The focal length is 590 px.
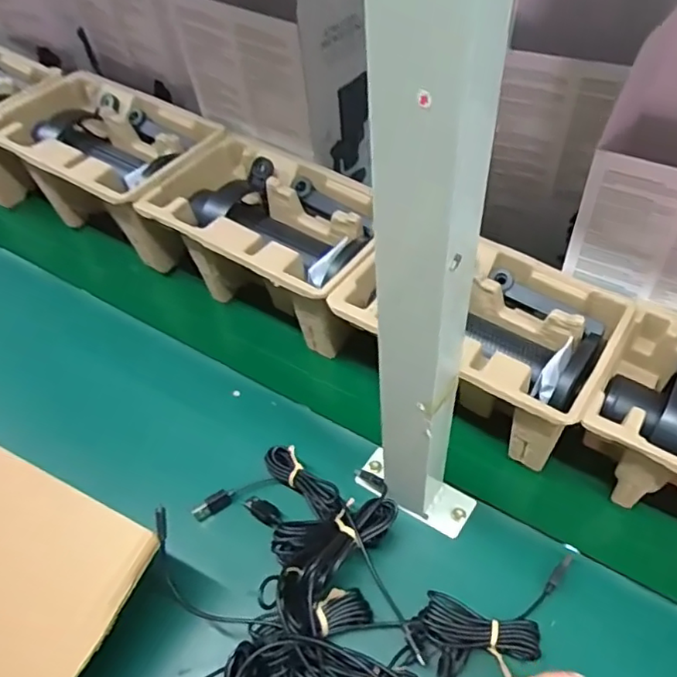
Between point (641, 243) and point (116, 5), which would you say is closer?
point (641, 243)

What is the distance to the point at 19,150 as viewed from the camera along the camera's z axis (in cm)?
64.8

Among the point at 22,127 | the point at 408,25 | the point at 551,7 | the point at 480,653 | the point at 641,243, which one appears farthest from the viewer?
the point at 22,127

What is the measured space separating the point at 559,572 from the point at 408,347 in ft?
0.804

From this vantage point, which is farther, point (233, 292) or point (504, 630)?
point (233, 292)

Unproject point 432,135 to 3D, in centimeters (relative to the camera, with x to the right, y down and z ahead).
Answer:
(3.7, -7.2, 21.8)

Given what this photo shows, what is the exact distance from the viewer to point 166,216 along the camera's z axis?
579mm

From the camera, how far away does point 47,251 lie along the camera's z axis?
2.648 feet

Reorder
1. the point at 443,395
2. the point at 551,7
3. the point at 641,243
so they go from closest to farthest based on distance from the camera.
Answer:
1. the point at 443,395
2. the point at 641,243
3. the point at 551,7

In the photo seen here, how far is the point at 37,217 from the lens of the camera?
2.579 ft

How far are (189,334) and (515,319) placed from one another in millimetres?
372

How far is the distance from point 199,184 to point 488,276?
12.36 inches

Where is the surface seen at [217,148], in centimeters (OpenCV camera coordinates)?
(-11.2, -18.5, 64.3)

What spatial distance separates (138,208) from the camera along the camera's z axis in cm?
58.8

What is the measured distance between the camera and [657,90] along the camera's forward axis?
1.509 feet

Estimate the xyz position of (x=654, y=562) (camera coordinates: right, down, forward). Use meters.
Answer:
(0.290, 0.205, 0.478)

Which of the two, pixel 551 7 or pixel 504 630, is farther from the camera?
pixel 551 7

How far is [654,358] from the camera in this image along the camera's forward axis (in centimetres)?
47.5

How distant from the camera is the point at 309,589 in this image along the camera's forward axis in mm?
389

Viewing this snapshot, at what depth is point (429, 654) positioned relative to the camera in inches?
15.62

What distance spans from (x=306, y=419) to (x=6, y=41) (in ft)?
1.982

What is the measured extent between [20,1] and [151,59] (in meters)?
0.158

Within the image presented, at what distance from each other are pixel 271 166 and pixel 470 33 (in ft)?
1.460
